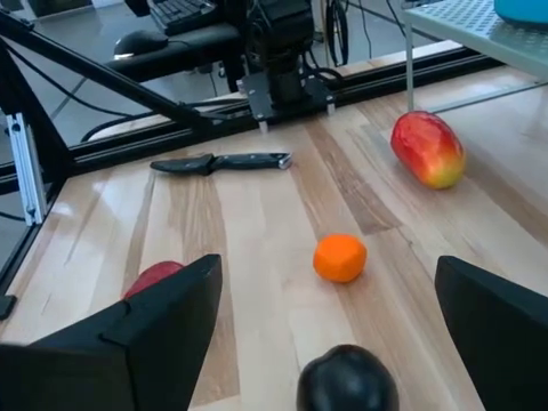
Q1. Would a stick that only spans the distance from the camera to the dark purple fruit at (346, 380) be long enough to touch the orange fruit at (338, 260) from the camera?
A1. no

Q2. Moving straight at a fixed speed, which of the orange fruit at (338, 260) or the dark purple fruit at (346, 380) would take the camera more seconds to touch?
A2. the orange fruit

